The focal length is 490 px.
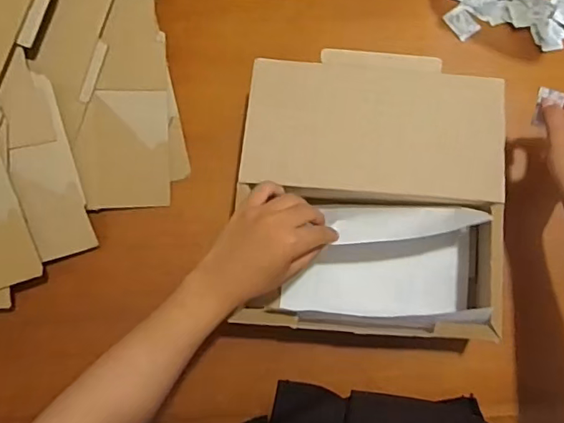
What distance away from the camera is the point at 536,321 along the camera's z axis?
1.798 feet

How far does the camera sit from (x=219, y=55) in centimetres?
62.2

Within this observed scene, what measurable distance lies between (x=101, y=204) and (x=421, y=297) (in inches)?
14.93

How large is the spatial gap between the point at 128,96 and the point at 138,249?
0.582 feet

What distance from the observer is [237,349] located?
1.927ft

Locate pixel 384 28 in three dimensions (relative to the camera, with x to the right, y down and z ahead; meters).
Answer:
(0.131, -0.232, 0.609)

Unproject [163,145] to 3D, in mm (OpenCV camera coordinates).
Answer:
(-133, -78, 609)

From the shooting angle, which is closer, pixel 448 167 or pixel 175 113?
pixel 448 167

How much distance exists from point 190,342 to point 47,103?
1.061 ft

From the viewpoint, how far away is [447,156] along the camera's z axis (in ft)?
1.633

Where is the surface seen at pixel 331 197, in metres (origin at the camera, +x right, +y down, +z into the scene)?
(0.055, -0.015, 0.525)

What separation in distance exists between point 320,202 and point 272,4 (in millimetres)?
279

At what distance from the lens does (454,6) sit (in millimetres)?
589

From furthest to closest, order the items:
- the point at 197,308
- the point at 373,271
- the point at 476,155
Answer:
the point at 373,271 > the point at 476,155 > the point at 197,308

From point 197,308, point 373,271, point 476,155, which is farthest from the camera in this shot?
point 373,271

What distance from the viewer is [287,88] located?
520mm

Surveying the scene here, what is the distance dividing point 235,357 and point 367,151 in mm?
279

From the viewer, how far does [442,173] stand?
0.498 meters

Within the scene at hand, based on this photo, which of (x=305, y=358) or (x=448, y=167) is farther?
(x=305, y=358)

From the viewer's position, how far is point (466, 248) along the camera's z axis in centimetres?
55.0

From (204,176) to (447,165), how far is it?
0.286 metres

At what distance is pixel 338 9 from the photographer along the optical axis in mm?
623

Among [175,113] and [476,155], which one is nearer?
[476,155]
